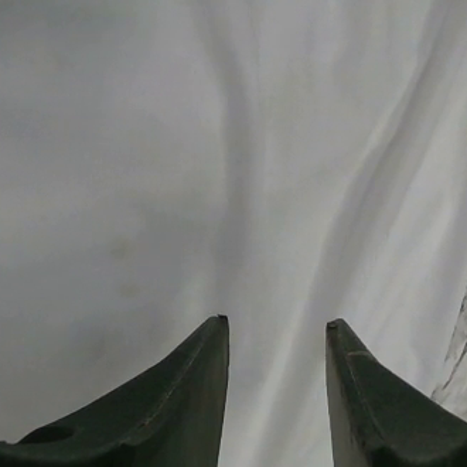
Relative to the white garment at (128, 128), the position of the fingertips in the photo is lower.
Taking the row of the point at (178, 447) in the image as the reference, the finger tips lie above it.
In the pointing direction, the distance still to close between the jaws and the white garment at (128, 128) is 0.047 m.
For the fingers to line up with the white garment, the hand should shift 0.042 m left.
